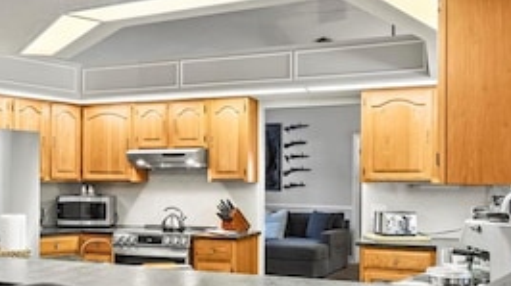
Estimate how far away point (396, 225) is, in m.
5.137
